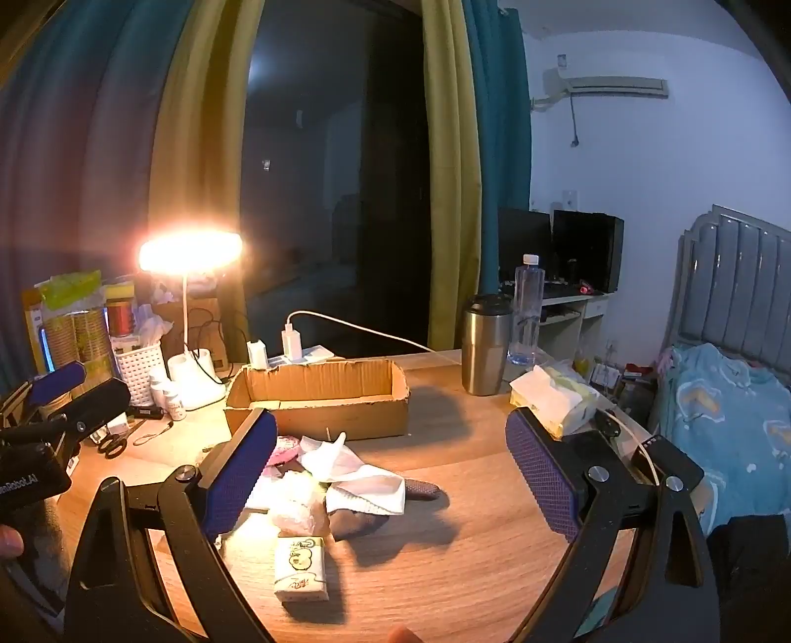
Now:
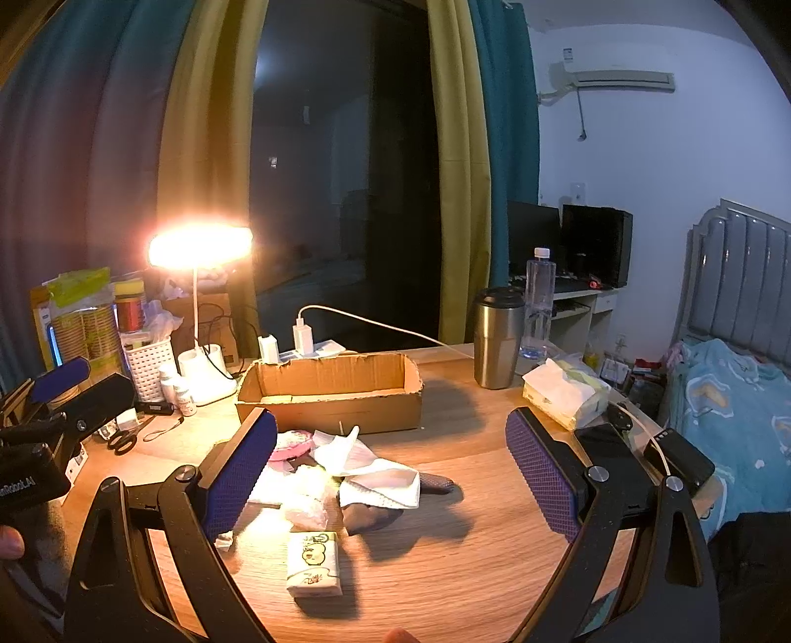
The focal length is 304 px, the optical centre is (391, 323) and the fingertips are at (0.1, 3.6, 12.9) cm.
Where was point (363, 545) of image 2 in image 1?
[349, 550]
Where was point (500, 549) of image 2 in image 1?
[486, 555]
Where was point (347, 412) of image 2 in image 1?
[334, 419]
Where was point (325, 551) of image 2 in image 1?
[312, 556]
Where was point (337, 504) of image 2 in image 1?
[323, 510]
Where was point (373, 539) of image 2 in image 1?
[360, 545]
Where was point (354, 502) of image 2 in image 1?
[341, 508]
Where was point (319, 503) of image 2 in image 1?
[306, 509]
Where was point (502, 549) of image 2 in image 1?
[488, 556]
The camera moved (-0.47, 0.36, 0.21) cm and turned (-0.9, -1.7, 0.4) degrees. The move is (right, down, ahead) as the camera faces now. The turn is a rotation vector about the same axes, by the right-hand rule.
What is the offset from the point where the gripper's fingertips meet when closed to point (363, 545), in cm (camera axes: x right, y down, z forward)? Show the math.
Match in image 1: (349, 550)
Lens distortion: too large to triangulate
Depth by eye ≈ 24.1 cm
Right of the camera ≈ -2.8 cm
Down from the camera ≈ 21.9 cm
Offset = (right, down, depth) - fingertips = (-2.8, 21.9, 24.1) - (0.1, 3.6, 12.9) = (-2.9, 18.3, 11.2) cm
Between the fingers? no
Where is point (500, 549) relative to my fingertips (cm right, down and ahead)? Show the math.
Match in image 1: (486, 555)
Lens distortion: too large to triangulate
Depth by eye ≈ 22.4 cm
Right of the camera ≈ 10.7 cm
Down from the camera ≈ 22.2 cm
Offset = (right, down, depth) - fingertips = (10.7, 22.2, 22.4) - (0.1, 3.6, 12.9) = (10.6, 18.6, 9.5) cm
Between the fingers? no
